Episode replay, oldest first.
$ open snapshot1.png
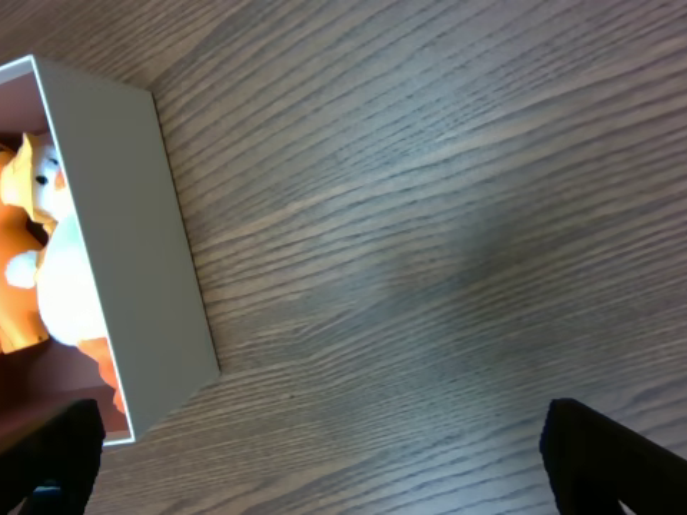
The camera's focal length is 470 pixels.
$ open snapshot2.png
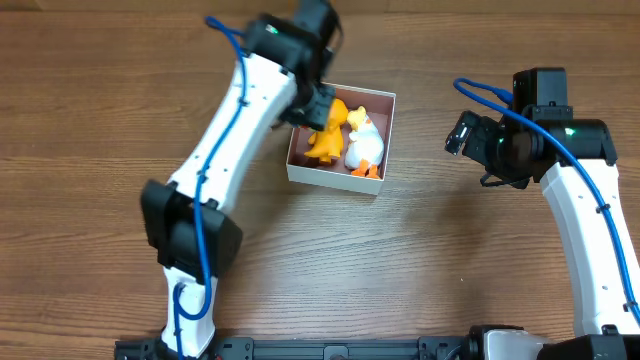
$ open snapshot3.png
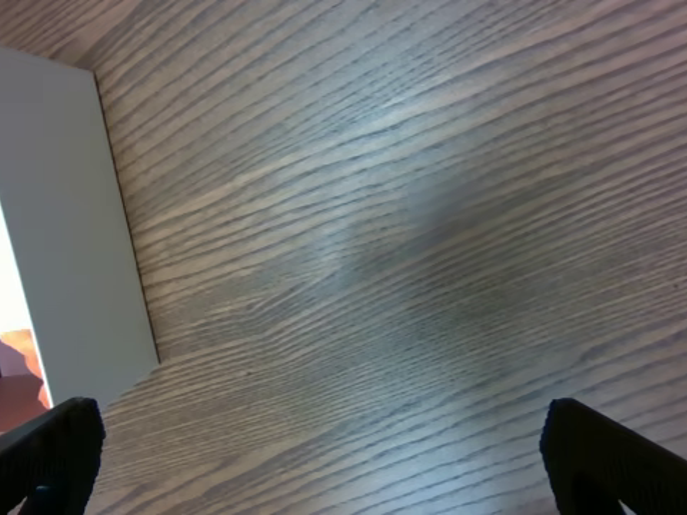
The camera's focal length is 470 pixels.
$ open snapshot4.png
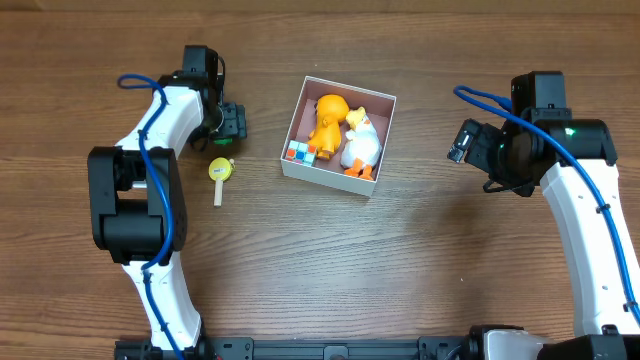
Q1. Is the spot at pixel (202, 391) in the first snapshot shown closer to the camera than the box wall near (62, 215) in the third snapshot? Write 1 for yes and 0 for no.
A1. 0

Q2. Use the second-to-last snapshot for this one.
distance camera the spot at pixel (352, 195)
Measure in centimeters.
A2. Roughly 26.3 centimeters

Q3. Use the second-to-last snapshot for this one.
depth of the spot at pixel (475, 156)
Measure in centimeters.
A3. Roughly 25.0 centimeters

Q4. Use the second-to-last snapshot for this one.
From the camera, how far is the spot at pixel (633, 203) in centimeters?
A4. Roughly 24.3 centimeters

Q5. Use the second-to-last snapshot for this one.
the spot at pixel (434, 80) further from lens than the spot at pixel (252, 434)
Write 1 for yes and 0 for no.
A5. 0

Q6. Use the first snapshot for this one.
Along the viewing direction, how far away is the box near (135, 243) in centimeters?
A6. Roughly 24.8 centimeters

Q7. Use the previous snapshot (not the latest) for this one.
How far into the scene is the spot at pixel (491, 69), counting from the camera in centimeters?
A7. Roughly 24.1 centimeters

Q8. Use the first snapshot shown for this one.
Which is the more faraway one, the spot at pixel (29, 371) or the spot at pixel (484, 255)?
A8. The spot at pixel (29, 371)

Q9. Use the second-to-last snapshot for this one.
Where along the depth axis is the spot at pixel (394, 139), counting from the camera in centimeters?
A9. Roughly 25.4 centimeters

